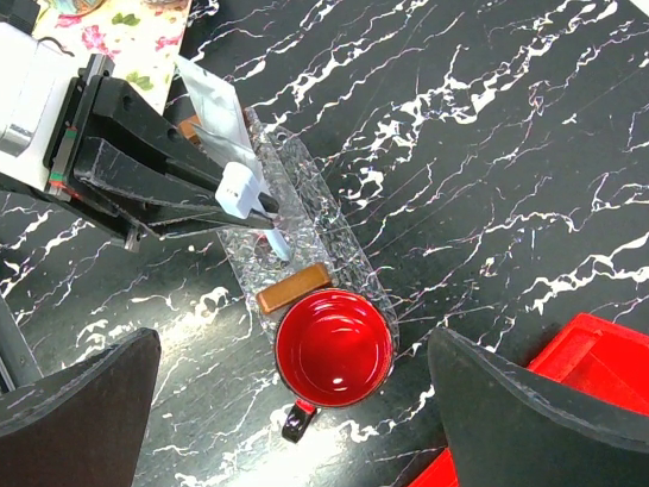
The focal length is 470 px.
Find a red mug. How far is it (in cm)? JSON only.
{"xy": [334, 348], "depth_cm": 37.9}
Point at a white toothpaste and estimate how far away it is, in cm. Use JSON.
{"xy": [208, 104], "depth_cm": 31.3}
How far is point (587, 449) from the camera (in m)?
0.069
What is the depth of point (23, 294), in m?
0.487
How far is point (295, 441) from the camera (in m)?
0.351
